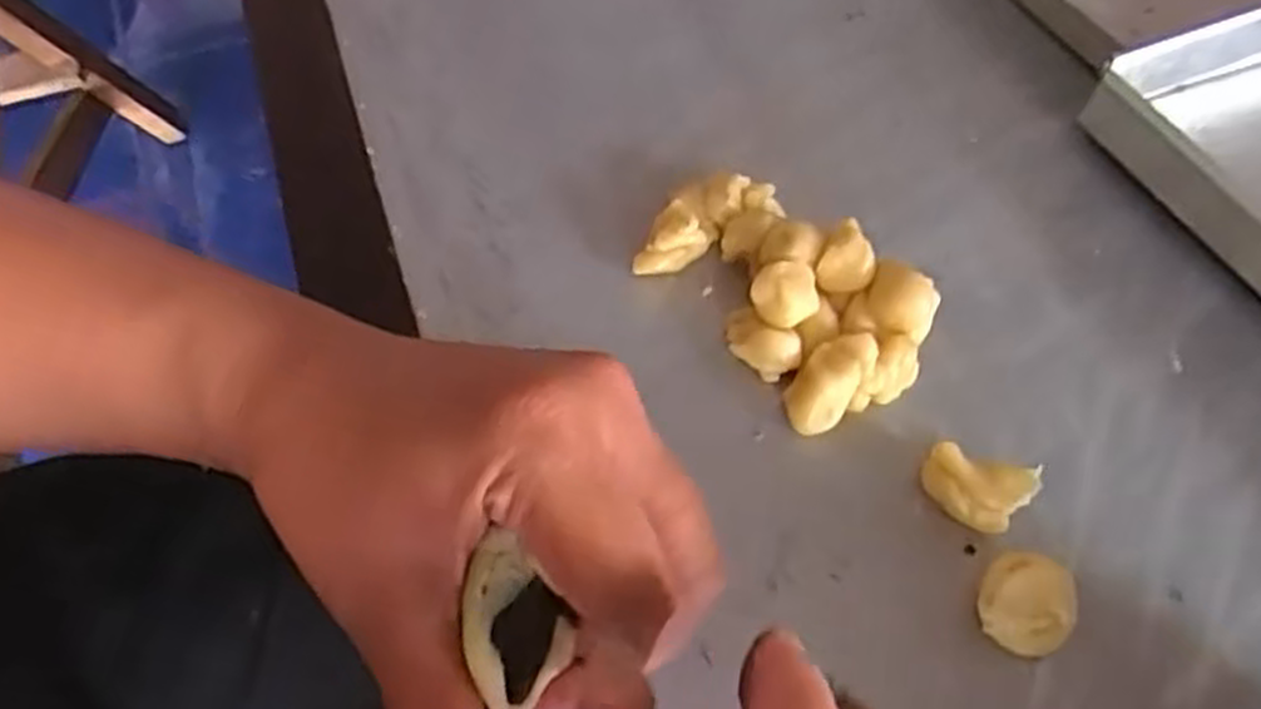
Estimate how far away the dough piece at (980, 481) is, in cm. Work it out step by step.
Edge pixels: (921, 463), (1037, 494)
Real size ≈ 3.6 cm
Apparent size = √((1037 − 921)² + (494 − 463)²) = 120 px
Focal length ≈ 960 px
Distance from the camera = focal length × real size ÷ apparent size = 960 × 3.6 ÷ 120 = 28.8 cm
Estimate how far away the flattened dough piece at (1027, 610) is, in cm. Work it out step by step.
Edge pixels: (1027, 551), (1027, 658)
Real size ≈ 3.0 cm
Apparent size = 658 − 551 = 107 px
Distance from the camera = focal length × real size ÷ apparent size = 960 × 3.0 ÷ 107 = 26.9 cm
